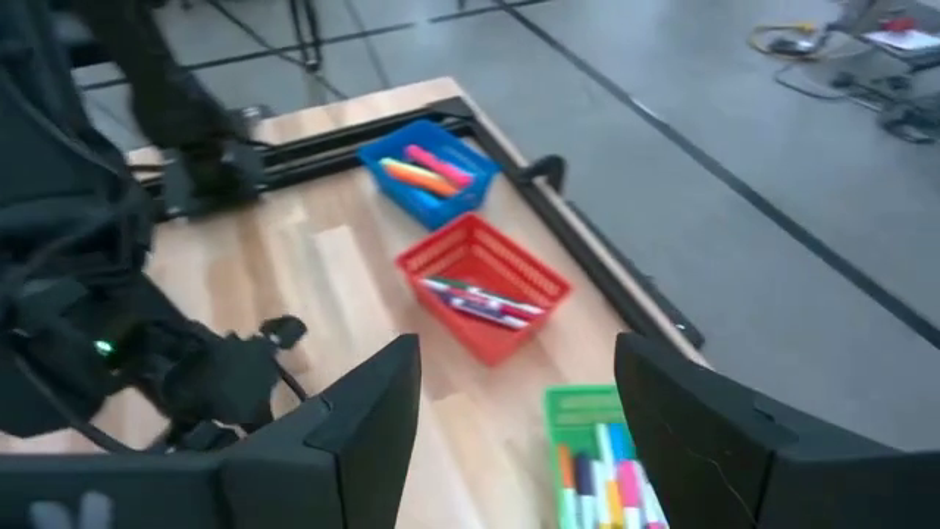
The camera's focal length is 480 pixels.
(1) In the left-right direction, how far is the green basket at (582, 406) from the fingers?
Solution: Right: 8.7cm
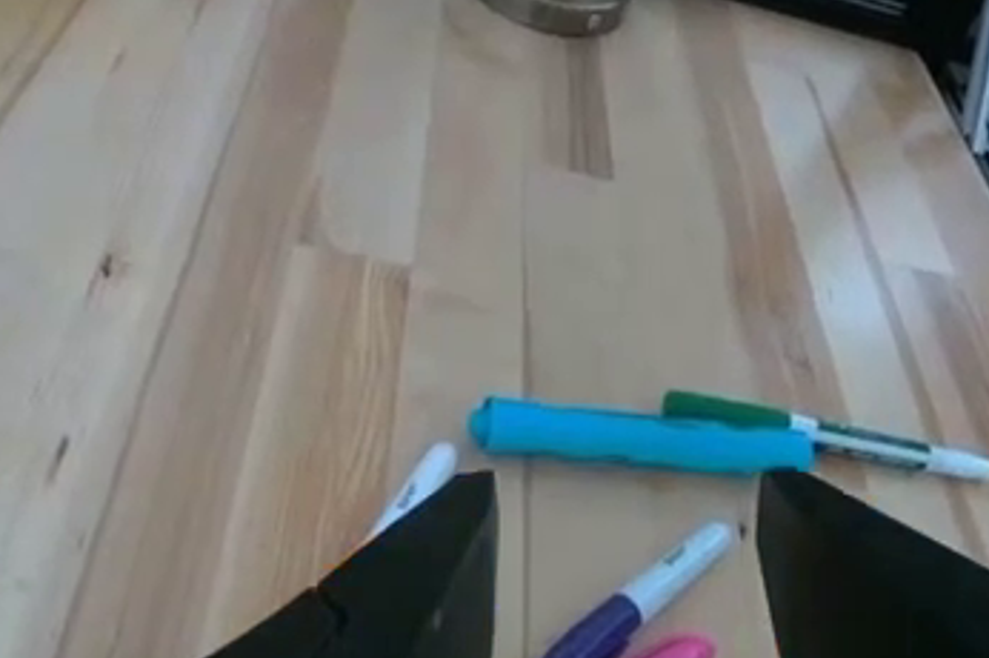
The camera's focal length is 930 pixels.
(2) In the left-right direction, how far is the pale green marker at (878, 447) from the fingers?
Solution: Right: 11.2cm
